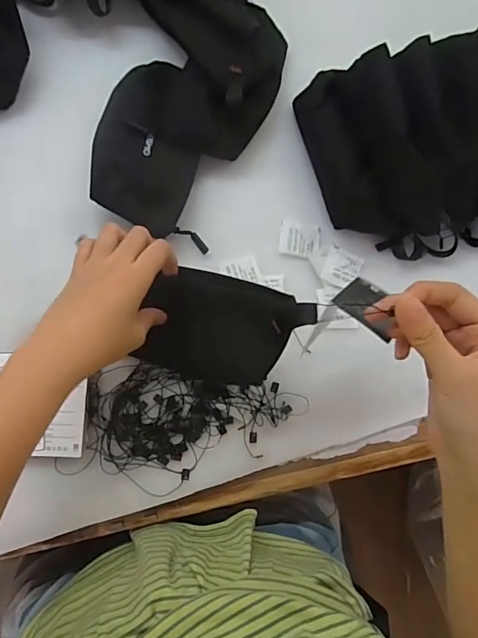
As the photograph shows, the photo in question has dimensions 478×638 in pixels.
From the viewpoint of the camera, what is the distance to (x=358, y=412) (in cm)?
47.8

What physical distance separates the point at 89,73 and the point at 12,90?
0.08 m

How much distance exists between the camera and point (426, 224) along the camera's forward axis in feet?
1.69

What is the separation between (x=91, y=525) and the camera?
40.6cm

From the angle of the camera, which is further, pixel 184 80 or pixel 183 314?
pixel 184 80

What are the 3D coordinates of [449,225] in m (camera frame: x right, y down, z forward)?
(0.222, -0.095, 0.516)

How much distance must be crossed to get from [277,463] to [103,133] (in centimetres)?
36.4

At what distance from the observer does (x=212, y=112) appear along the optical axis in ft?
1.65

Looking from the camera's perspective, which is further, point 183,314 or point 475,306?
point 183,314

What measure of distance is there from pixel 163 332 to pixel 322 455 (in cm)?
19.7

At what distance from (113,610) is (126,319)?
23.4 cm

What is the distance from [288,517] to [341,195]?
1.142ft

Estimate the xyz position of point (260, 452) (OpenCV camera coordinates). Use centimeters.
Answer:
(2.1, 13.2, 44.3)

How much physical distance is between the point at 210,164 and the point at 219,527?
366 mm

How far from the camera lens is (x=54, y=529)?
397 mm

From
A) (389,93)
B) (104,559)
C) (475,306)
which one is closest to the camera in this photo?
(475,306)

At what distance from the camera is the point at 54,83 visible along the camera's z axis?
51.5cm

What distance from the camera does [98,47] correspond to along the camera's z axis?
534 millimetres

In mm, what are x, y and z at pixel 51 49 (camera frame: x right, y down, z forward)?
(-200, -280, 522)

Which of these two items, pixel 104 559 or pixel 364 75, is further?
pixel 364 75

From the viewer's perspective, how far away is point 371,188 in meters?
0.48

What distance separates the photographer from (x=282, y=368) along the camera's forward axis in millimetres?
466

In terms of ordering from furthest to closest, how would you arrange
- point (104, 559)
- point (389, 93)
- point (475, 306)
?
point (389, 93), point (104, 559), point (475, 306)
